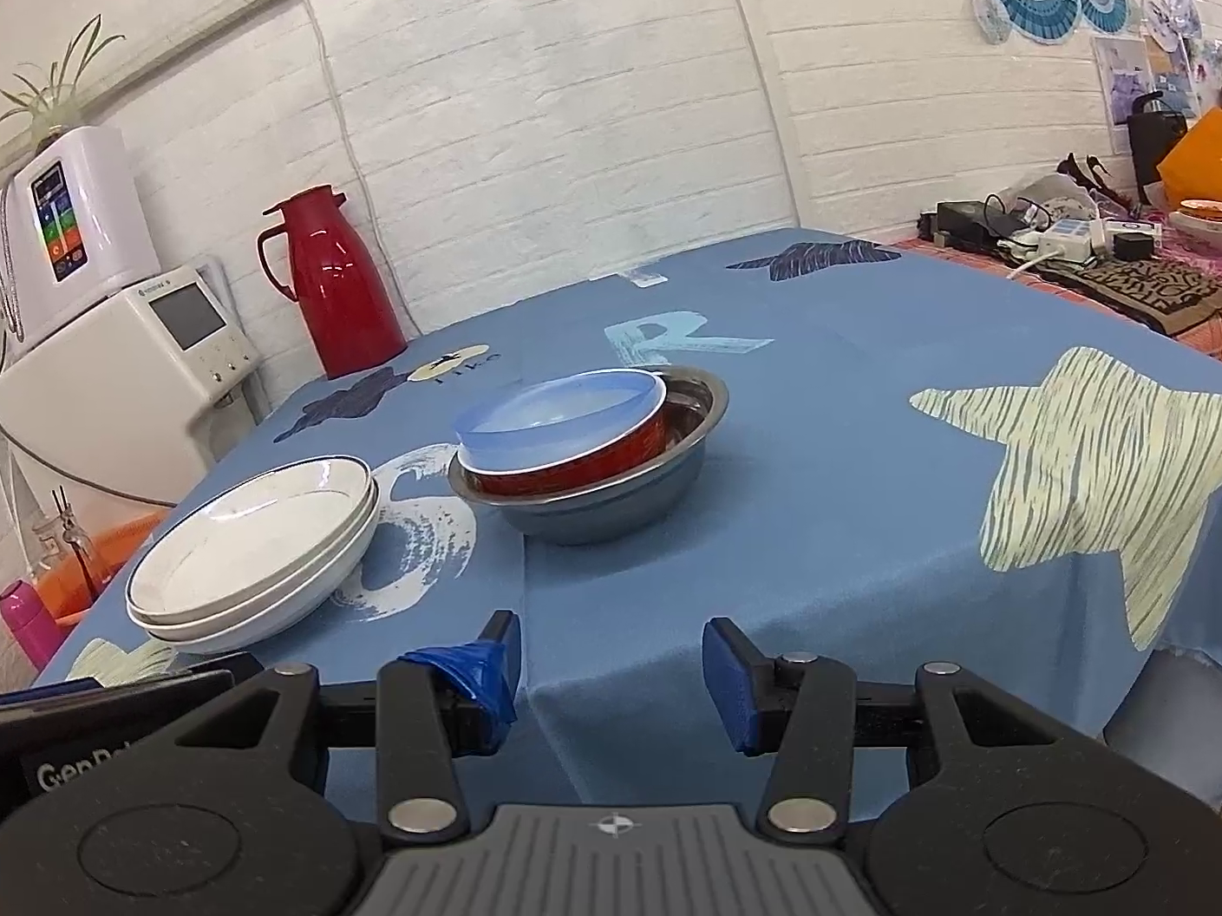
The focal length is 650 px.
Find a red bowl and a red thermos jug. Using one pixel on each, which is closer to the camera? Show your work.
Red bowl: pixel (640, 441), depth ≈ 29.0 cm
Red thermos jug: pixel (336, 281), depth ≈ 87.5 cm
Comparison: 29.0 < 87.5
Closer: red bowl
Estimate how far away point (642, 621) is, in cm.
25.1
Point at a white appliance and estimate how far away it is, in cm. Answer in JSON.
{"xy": [100, 234], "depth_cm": 68.2}
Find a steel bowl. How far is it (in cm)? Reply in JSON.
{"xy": [611, 508], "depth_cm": 28.9}
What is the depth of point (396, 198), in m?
0.935
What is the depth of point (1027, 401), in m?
0.312
